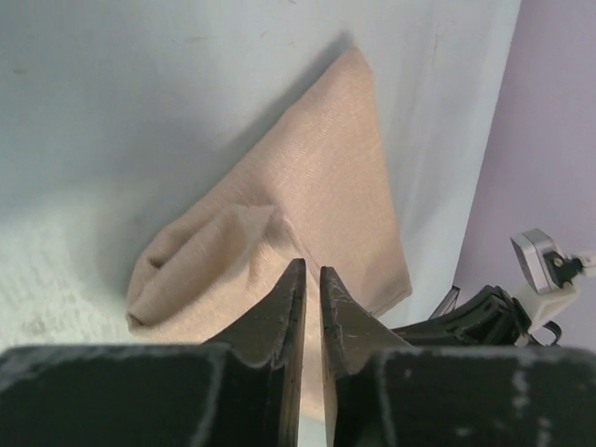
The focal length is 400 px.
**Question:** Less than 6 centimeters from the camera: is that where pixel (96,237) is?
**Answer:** no

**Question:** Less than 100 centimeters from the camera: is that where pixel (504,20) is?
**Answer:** yes

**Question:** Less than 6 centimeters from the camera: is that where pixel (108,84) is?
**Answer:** no

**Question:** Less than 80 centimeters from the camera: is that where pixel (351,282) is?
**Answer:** yes

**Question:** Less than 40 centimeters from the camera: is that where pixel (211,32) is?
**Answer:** yes

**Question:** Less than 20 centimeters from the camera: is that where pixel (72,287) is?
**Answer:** yes

